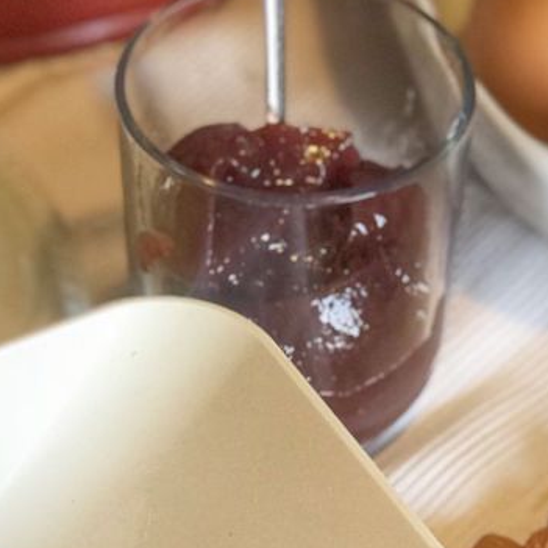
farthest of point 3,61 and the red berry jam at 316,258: Point 3,61
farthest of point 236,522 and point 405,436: Point 405,436
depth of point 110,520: 55.0 cm
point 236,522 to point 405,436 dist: 11.1 cm
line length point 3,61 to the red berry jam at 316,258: 14.3 cm
